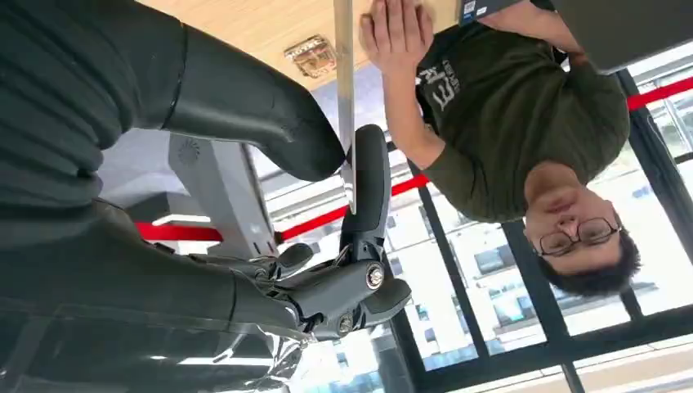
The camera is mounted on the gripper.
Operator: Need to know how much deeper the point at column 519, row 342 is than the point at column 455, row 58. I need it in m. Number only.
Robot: 1.88
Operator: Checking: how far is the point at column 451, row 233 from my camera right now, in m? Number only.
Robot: 3.09
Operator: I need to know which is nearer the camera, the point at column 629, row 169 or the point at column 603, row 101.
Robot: point at column 603, row 101
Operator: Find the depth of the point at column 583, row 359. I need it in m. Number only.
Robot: 2.60
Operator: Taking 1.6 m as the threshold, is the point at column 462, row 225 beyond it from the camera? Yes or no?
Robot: yes
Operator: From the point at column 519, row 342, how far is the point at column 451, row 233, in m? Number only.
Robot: 1.00
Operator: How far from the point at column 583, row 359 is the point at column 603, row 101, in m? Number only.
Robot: 2.60
